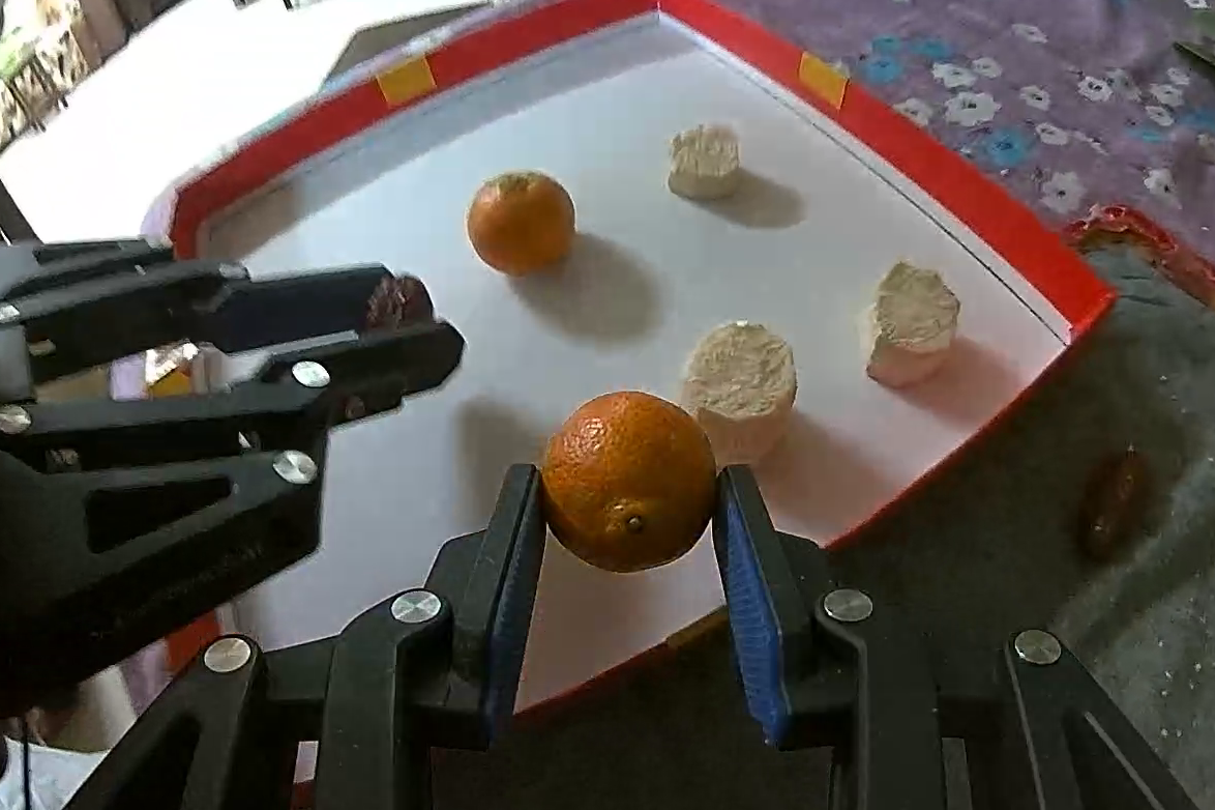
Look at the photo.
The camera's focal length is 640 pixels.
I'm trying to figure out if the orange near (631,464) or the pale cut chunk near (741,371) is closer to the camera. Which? the orange
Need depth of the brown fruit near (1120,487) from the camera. 12.5 cm
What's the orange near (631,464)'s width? 3.0 cm
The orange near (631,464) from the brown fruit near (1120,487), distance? 13.1 cm
